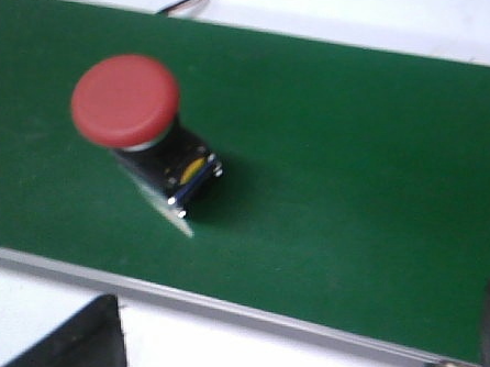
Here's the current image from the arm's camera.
**Vertical offset of the red button at [125, 98] w.r.t. gripper axis, end-effector frame. Answer in centimetres.**
3.3 centimeters up

**what's the forward distance to the red button at [125, 98] from the fingertips along the gripper's axis
Answer in centimetres.**
about 8.2 centimeters

**Measure the sideways offset of the red button at [125, 98] from the jaws. Answer in centimetres.**
6.1 centimeters left

